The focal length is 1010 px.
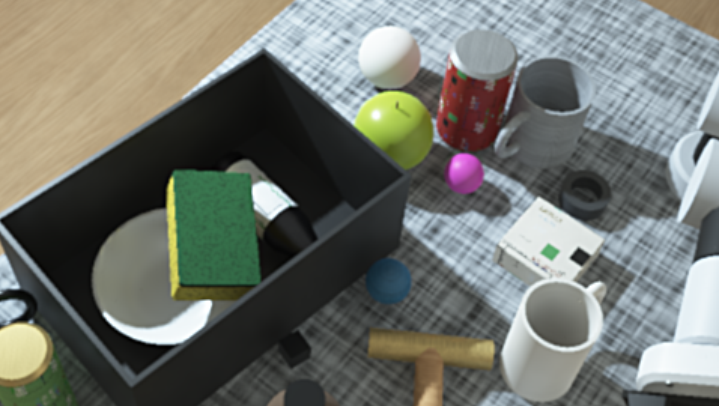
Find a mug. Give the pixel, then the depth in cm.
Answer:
(558, 325), 91.3 cm

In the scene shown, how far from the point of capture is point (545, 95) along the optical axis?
1068 millimetres

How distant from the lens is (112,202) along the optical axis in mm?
940

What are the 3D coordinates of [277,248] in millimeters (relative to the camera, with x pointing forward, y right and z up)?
(945, -77, -43)

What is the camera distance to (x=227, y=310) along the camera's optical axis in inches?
31.58

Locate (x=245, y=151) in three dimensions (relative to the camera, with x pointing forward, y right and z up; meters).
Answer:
(1.037, -0.117, 0.054)

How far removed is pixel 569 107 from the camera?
1.062 meters

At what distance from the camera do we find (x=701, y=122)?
0.955m

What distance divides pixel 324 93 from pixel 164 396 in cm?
40.5

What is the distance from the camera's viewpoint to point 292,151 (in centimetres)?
103.6

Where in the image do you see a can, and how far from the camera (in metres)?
(32, 384), 0.751 metres

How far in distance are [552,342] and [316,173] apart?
284 millimetres

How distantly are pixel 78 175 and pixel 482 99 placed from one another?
387 mm

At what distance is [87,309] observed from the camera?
925 millimetres

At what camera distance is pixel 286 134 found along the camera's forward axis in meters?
1.025

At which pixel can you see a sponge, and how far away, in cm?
(212, 236), 87.6 cm

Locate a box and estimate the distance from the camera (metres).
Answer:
(546,245), 0.962 metres

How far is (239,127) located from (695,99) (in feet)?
1.642
